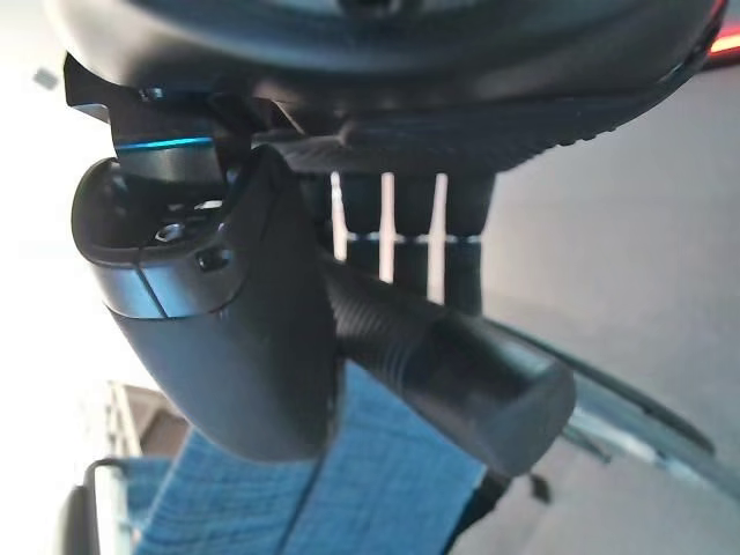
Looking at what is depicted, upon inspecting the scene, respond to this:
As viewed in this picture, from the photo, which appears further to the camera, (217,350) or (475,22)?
(217,350)

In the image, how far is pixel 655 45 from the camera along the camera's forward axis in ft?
0.179

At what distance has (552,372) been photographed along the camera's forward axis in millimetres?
74

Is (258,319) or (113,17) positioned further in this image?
(258,319)

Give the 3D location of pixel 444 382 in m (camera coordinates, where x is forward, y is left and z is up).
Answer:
(0.074, -0.016, -0.020)

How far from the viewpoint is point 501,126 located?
6.2 centimetres

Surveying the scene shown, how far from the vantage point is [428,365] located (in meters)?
0.077

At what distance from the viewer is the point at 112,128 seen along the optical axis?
2.41 inches

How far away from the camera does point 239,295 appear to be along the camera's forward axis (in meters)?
0.065

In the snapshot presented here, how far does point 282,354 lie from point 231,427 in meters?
0.024

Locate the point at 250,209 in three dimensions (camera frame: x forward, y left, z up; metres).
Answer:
(0.063, 0.022, 0.014)

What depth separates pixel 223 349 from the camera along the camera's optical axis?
7.1 cm

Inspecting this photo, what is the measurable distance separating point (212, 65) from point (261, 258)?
0.031 meters

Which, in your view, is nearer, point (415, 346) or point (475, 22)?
point (475, 22)

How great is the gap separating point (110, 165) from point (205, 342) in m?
0.039

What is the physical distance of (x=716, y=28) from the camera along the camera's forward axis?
56 millimetres

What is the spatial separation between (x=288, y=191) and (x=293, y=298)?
0.86 inches

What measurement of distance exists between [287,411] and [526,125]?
7.5cm

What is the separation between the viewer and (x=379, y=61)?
50 millimetres

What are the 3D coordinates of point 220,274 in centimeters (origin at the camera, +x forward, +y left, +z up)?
(6.2, 2.6, 0.3)

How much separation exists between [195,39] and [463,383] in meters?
0.073
